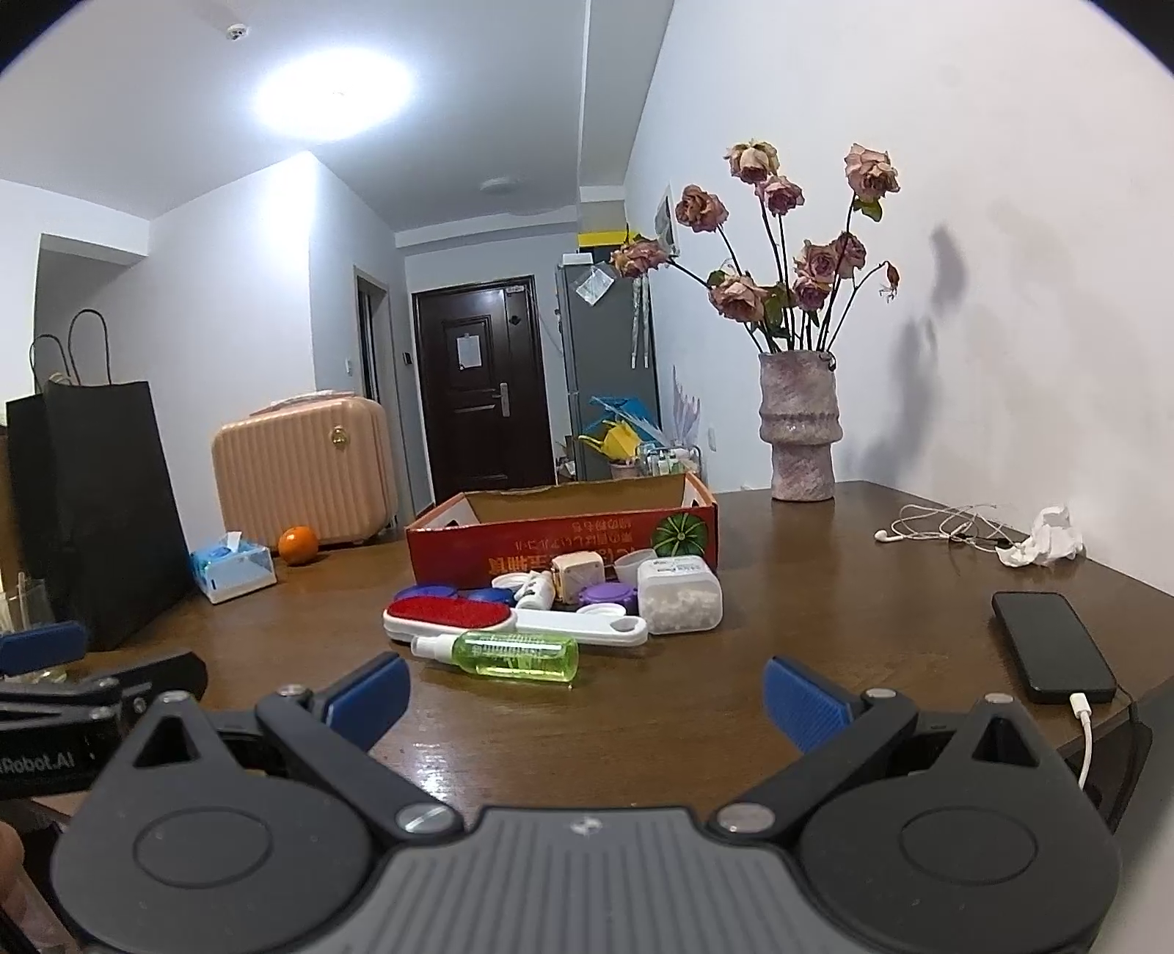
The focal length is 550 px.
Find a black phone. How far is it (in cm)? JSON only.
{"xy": [1049, 671], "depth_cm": 24.6}
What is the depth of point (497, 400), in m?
4.962
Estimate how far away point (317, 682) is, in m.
0.383
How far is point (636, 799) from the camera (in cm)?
24.3
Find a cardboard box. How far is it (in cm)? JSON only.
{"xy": [483, 534], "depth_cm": 55.3}
